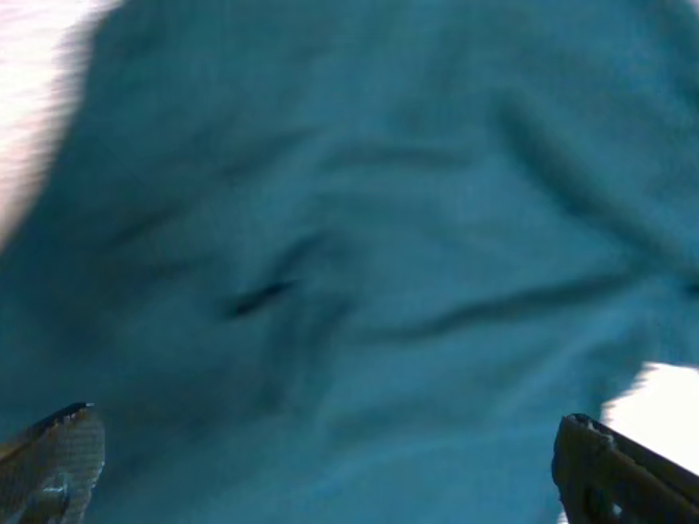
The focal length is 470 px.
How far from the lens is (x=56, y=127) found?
194mm

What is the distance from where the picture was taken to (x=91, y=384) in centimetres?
21.5

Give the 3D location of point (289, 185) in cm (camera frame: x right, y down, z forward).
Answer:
(-2.9, -3.6, 22.4)

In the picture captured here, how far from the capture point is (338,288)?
239 mm

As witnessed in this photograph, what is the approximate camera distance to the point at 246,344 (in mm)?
231

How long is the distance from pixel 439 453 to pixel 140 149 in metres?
0.224

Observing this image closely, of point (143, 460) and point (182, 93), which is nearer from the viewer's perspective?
point (182, 93)

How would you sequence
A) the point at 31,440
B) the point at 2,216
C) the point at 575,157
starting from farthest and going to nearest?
the point at 575,157, the point at 2,216, the point at 31,440

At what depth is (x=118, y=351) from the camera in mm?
216

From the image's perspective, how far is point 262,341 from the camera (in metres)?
0.233

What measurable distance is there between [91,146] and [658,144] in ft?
0.979

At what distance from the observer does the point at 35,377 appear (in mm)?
208

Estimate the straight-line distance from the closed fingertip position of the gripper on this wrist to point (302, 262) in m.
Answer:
0.142

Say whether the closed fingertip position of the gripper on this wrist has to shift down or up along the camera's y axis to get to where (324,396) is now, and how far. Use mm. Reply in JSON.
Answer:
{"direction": "down", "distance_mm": 36}

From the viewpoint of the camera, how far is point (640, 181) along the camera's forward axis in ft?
0.904

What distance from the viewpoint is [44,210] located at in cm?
19.8

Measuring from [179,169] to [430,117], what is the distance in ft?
0.405

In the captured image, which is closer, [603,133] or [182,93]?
[182,93]

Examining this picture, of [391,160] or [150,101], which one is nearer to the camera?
[150,101]

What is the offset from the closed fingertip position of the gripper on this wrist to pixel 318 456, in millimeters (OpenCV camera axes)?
(-12, 70, 156)

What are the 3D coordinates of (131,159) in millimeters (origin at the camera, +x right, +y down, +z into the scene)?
(-96, -45, 204)

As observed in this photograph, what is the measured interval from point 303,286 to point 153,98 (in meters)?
0.109

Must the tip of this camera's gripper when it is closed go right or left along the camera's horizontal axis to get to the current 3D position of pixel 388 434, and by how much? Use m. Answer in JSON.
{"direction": "right", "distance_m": 0.026}

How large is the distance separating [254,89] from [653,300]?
0.859 feet

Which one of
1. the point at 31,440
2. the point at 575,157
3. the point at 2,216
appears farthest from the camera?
the point at 575,157

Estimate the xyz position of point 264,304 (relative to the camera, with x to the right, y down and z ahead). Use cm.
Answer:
(-4.2, 2.1, 23.0)

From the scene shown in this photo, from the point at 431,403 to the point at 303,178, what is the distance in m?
0.142
